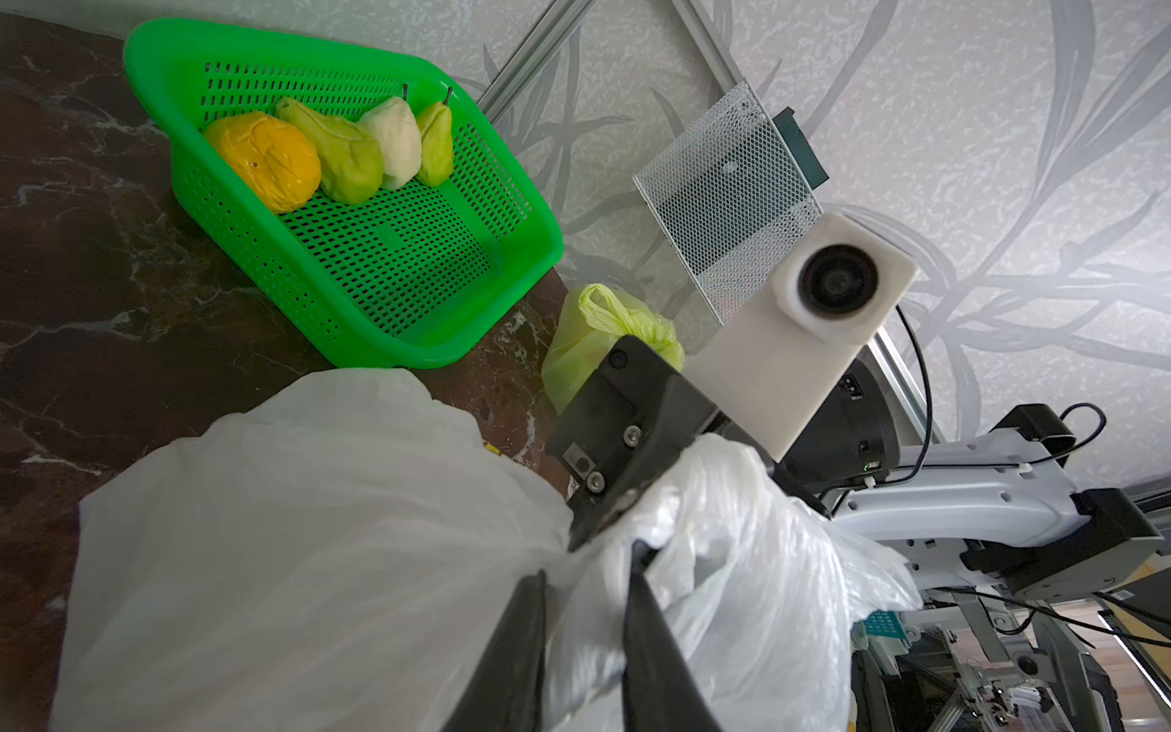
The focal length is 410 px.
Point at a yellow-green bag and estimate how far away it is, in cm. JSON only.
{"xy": [604, 316], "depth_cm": 47.7}
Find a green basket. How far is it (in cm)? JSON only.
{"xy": [396, 276], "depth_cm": 43.7}
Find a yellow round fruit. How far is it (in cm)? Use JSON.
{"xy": [258, 143], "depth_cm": 30.5}
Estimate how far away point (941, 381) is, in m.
0.630
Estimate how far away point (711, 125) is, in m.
0.547
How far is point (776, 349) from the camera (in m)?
0.147
